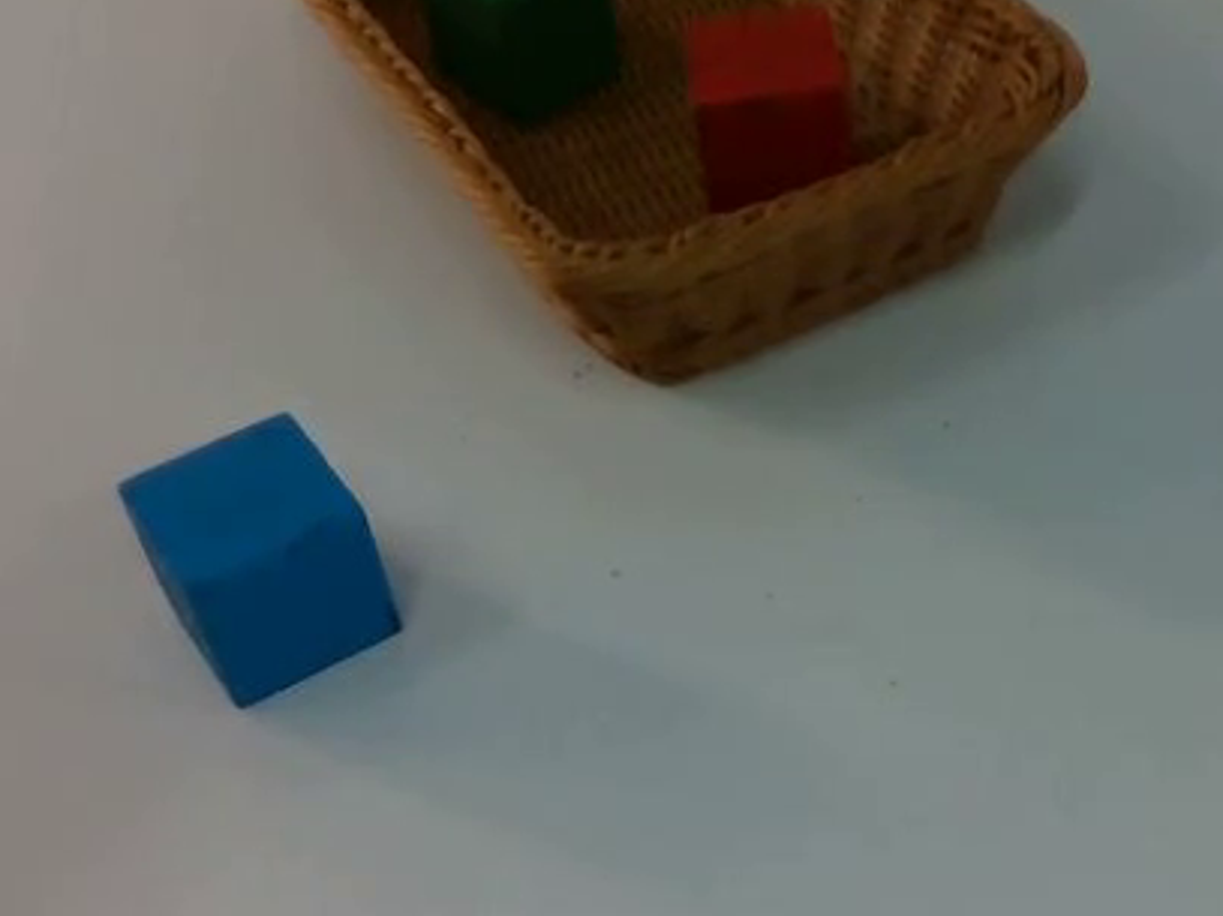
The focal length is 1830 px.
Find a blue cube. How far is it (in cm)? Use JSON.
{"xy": [256, 557], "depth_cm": 47.3}
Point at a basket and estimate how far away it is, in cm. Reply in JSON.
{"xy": [794, 256], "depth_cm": 55.8}
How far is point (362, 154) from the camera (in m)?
0.670
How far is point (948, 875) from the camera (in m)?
0.460
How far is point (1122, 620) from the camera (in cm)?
51.6
